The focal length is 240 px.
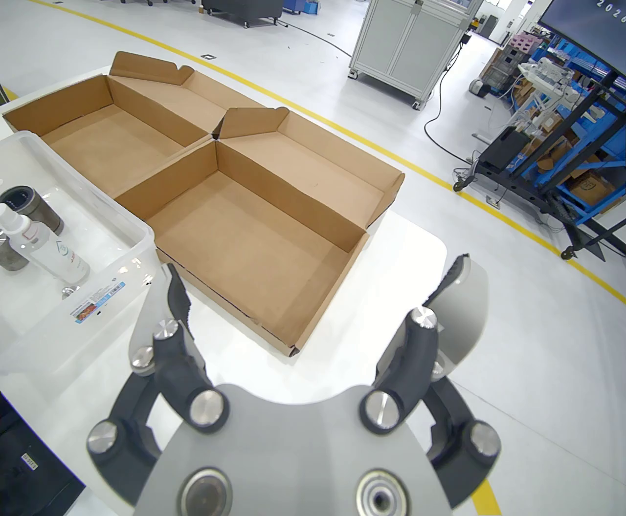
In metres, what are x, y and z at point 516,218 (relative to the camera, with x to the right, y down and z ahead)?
(1.580, -0.208, 1.672)

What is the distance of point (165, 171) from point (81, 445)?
0.36 m

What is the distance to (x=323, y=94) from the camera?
208.8 centimetres

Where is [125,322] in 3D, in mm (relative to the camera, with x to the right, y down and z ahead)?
(-238, 99, 296)

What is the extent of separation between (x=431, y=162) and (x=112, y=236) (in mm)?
2056

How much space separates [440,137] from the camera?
212.5 cm

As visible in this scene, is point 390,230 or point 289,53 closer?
point 390,230

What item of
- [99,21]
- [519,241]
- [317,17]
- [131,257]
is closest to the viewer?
[131,257]

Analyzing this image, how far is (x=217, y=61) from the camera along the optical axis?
6.615 feet

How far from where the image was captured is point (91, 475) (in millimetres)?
205

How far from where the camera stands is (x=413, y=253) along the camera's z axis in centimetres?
46.2

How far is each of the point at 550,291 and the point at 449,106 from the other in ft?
7.62

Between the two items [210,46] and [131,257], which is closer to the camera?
[131,257]

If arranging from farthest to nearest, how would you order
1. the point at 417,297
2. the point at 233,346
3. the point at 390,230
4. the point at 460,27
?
the point at 460,27, the point at 390,230, the point at 417,297, the point at 233,346

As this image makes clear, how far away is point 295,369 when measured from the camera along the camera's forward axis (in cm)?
30.4

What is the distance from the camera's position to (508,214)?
1.67 m

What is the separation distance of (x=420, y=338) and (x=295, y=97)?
2.26m

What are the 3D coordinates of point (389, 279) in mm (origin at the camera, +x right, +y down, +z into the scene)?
(147, 59, 415)

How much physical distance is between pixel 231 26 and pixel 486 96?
361.1 centimetres

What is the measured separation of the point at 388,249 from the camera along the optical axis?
455 millimetres

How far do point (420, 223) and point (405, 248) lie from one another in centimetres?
106.8

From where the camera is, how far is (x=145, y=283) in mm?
306

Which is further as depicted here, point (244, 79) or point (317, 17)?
point (317, 17)
